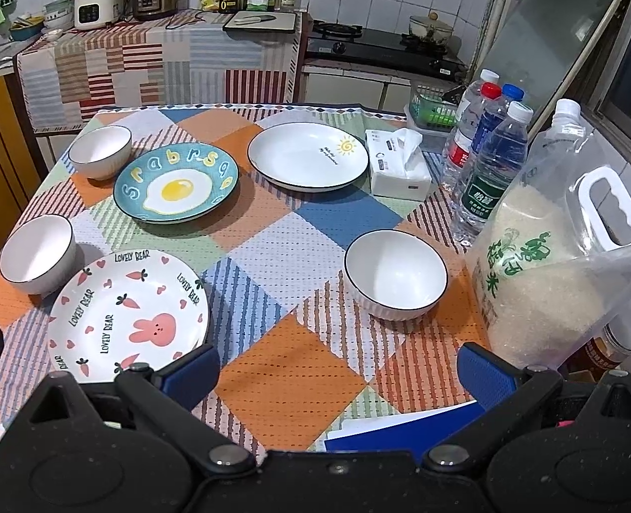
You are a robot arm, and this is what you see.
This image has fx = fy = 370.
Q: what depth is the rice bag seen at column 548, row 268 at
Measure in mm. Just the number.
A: 318
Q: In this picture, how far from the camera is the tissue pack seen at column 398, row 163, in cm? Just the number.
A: 57
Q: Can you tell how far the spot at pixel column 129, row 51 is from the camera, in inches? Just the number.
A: 48
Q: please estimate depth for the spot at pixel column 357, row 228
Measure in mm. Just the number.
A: 542
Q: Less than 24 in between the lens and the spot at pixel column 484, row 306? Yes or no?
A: Yes
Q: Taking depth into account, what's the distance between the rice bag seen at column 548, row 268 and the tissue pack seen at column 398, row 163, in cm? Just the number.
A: 32
